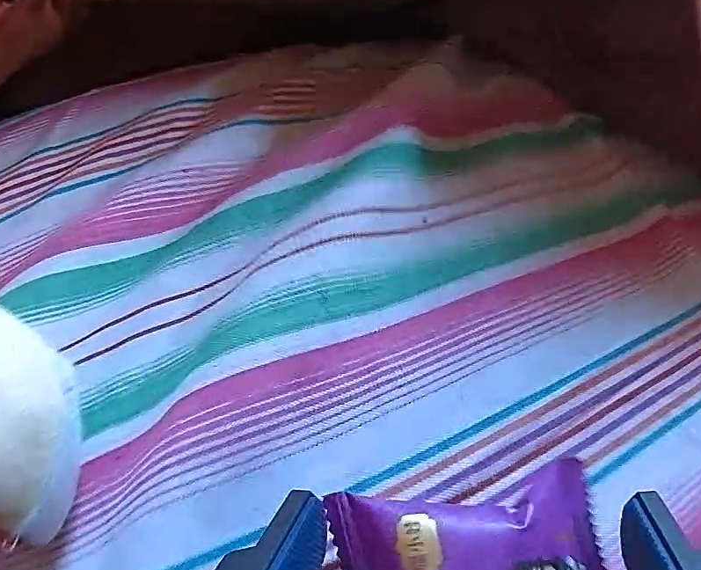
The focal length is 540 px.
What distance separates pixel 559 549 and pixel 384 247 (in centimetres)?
10.6

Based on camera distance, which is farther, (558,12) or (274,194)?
(558,12)

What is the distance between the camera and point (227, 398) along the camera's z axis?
138 mm

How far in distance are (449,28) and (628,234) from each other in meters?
0.138

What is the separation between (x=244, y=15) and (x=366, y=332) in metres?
0.162

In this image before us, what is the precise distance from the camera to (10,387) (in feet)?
0.339

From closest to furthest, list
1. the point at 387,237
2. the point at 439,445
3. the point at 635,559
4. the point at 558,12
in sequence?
1. the point at 635,559
2. the point at 439,445
3. the point at 387,237
4. the point at 558,12

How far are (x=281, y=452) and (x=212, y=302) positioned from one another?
0.050m

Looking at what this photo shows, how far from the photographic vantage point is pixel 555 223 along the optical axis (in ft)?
0.629

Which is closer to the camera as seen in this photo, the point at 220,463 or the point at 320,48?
the point at 220,463

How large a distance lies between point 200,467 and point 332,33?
20.8 cm

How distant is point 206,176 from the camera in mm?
188

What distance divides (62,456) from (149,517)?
0.087ft

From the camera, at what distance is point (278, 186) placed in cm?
18.4

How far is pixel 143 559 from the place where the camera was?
0.113 metres

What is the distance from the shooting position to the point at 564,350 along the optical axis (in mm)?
160

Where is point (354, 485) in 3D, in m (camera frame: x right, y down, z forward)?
(0.000, 0.050, 0.131)

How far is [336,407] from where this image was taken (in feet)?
0.466

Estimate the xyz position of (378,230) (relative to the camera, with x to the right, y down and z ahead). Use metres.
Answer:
(0.009, -0.017, 0.175)

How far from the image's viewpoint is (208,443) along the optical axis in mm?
131

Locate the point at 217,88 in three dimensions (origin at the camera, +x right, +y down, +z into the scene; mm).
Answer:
(-61, -86, 224)

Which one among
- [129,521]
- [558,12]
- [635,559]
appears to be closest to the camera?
[635,559]
